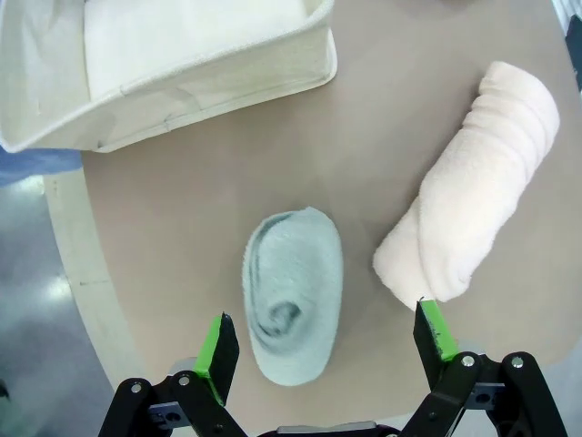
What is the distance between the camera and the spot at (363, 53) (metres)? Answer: The depth is 0.283 metres.
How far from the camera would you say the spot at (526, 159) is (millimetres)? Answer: It's 210 millimetres away.
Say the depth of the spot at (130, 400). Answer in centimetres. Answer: Approximately 8.5 centimetres.
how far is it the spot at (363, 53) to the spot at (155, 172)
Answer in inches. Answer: My estimate is 9.5 inches.
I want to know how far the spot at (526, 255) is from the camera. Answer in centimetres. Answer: I'd estimate 29.9 centimetres.
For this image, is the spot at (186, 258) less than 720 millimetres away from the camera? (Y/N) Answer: Y.
